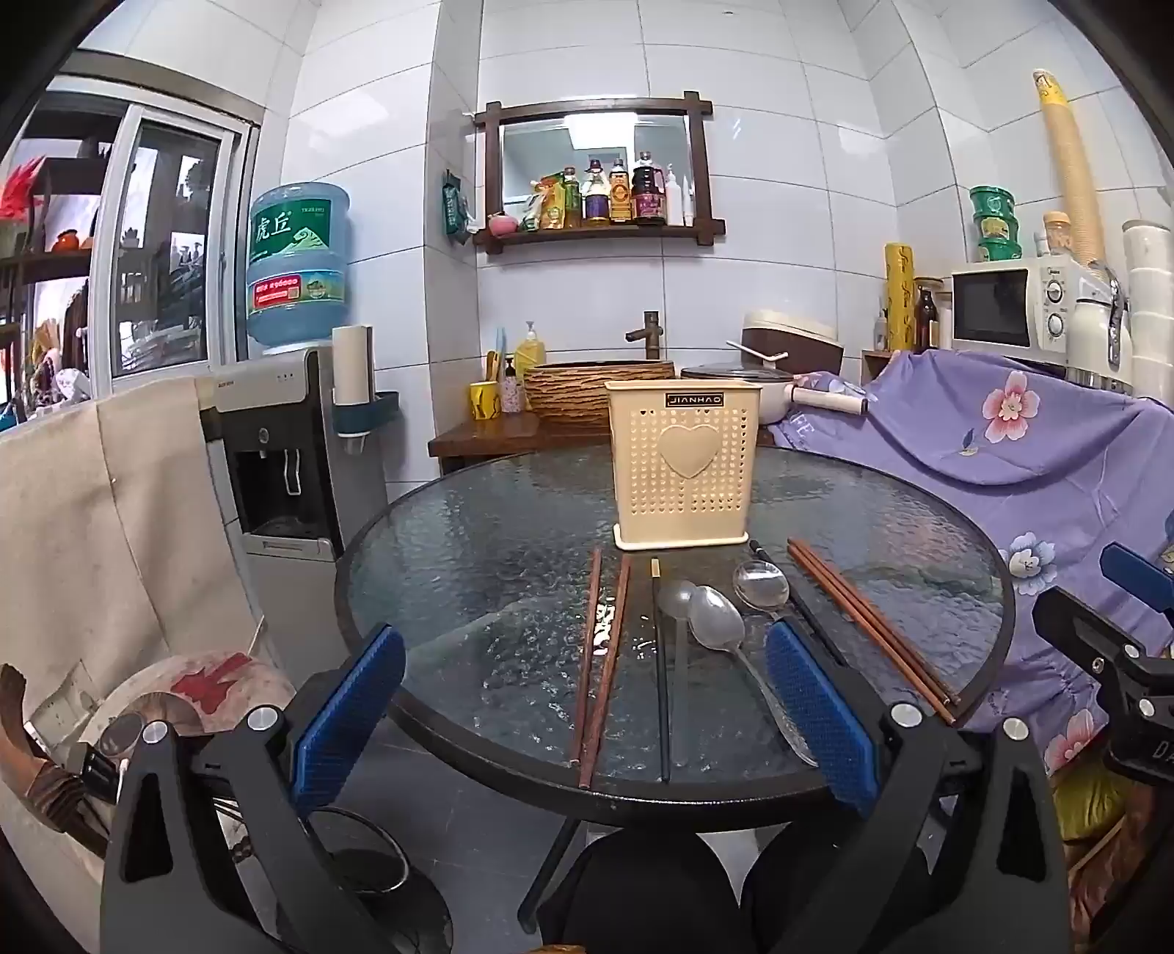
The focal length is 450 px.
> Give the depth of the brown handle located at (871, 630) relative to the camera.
0.265 meters
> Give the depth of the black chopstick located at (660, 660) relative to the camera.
0.272 meters
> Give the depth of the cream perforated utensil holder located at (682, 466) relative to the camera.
0.402 meters
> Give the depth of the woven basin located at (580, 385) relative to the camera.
0.973 meters
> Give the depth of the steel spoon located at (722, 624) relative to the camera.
0.281 meters
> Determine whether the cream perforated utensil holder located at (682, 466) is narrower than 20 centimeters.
Yes
